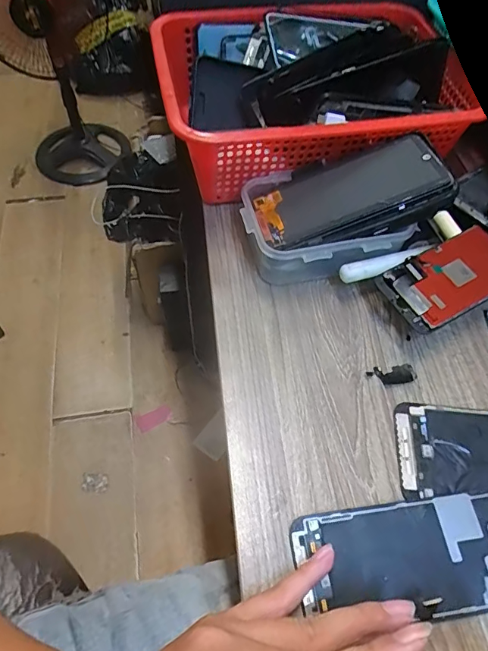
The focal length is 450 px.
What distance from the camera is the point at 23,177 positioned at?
144.4 cm

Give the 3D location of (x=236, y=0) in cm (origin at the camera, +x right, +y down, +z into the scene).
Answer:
(-0.9, -35.7, 49.7)

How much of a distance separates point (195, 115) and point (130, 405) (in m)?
0.829

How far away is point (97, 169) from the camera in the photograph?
148.3cm

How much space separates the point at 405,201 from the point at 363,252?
0.164 ft

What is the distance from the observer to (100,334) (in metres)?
1.202

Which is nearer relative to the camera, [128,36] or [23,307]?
[23,307]

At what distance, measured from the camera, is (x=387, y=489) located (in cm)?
31.3

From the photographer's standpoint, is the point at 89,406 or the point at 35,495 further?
the point at 89,406

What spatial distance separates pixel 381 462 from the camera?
324mm

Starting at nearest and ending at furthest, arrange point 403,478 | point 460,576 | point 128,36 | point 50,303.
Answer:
point 460,576
point 403,478
point 50,303
point 128,36

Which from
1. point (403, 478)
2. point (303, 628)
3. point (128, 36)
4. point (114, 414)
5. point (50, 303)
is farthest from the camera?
point (128, 36)

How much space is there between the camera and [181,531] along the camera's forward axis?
96.9cm

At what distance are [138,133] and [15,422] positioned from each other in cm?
76.1

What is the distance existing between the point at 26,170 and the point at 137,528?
1.166 m

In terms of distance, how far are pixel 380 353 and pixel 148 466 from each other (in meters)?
0.798

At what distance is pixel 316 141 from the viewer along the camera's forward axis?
38.7 cm

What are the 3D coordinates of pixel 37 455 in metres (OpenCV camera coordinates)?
(-0.468, 0.294, 1.024)

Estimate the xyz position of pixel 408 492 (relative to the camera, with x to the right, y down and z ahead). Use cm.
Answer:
(11.4, 11.5, 31.2)

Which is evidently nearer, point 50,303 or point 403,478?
point 403,478

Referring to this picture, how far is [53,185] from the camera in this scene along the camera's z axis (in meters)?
1.432

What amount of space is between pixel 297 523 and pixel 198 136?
29.8cm

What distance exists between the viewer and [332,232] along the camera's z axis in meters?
0.362
